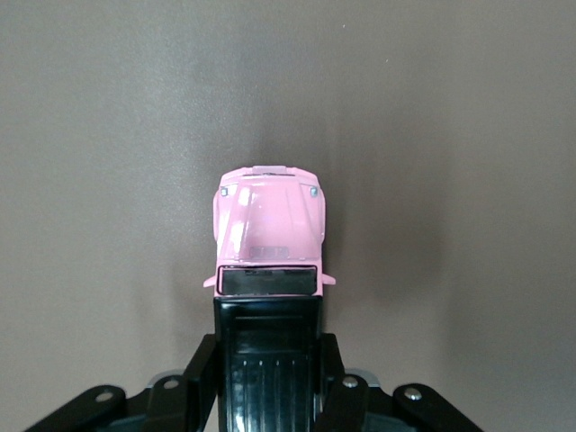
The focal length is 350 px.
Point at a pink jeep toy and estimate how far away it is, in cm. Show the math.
Position in the image: (268, 207)
Opposite edges: (267, 166), (269, 294)
Size in the image = √((269 − 267)² + (294 − 166)²) = 128 px
True size ≈ 5.7 cm
Distance from the camera = focal length × true size ÷ size in the image = 350 × 5.7 ÷ 128 = 15.6 cm
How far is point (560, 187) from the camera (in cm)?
19.0
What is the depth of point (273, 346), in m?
0.14
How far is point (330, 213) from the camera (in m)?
0.18
